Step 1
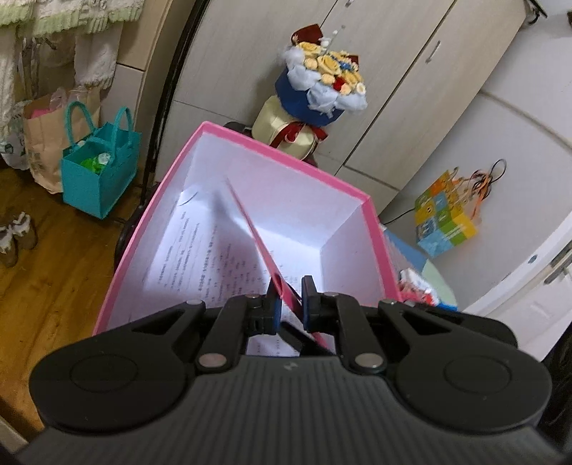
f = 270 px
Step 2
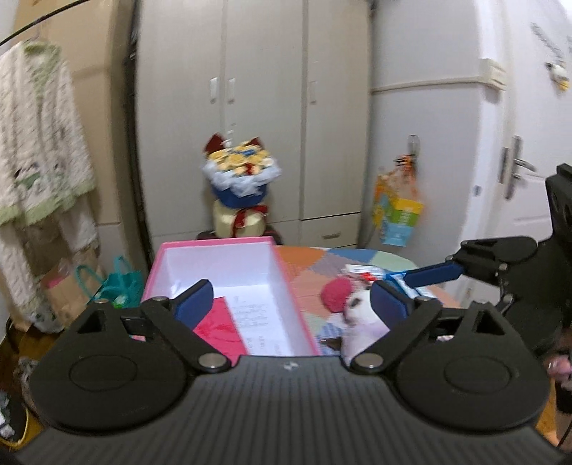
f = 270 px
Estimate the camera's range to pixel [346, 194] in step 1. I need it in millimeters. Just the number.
297
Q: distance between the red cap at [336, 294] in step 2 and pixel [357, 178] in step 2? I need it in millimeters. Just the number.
946
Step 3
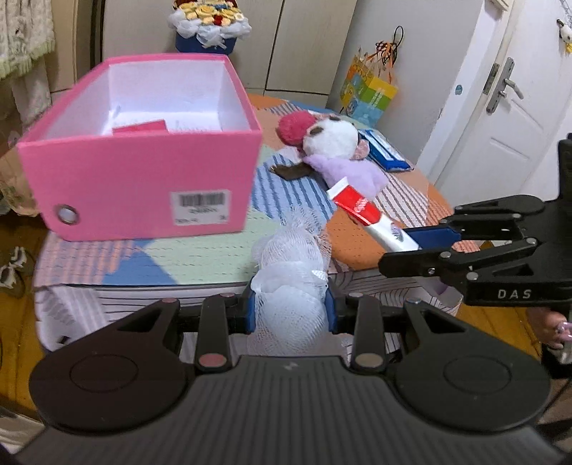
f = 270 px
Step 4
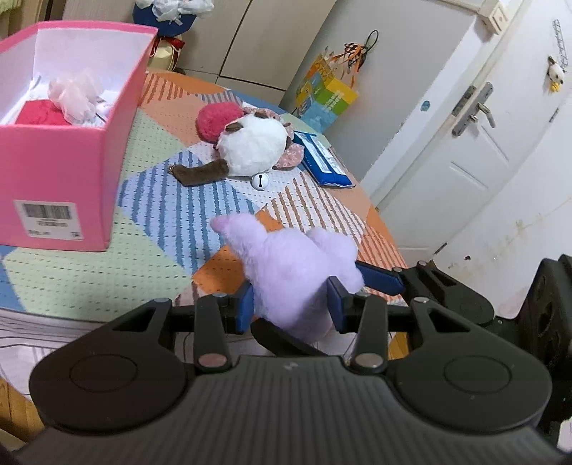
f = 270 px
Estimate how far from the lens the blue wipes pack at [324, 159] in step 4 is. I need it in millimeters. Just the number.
409
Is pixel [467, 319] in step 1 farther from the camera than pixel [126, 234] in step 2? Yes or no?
No.
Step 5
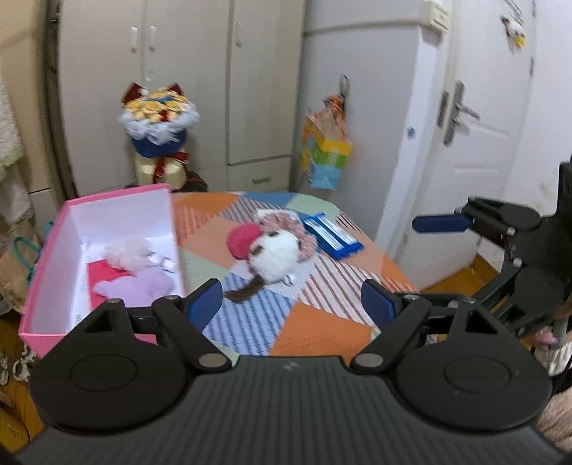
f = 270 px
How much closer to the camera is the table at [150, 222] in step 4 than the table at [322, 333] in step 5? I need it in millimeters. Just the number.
133
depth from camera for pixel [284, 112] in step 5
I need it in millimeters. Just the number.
1197
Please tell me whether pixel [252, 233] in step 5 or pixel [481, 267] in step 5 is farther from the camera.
pixel [481, 267] in step 5
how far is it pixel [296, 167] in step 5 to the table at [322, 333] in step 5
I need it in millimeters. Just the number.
1117
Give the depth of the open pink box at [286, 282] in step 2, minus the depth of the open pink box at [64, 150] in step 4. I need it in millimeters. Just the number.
283
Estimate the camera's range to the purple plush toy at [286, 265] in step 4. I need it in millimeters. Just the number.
143
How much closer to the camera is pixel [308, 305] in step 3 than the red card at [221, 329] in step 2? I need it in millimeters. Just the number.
281
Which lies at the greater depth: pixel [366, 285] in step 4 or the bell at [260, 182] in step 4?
bell at [260, 182] in step 4
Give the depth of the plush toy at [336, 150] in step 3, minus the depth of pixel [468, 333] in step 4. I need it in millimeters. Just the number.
294
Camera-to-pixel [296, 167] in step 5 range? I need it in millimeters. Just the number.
1376
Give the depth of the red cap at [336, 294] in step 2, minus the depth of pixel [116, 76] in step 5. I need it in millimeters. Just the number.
-270
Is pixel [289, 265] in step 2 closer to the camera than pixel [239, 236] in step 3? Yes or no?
No.
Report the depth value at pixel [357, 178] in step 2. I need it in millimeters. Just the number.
1305
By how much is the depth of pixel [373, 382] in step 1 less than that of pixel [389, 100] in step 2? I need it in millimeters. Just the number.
1032
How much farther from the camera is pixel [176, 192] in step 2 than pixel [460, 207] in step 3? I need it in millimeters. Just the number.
834
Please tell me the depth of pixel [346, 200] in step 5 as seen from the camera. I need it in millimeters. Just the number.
1030
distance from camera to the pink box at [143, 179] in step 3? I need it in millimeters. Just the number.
179
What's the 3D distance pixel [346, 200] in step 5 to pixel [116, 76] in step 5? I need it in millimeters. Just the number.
1027
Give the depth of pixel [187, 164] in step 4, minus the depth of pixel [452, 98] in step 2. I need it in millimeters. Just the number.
-429
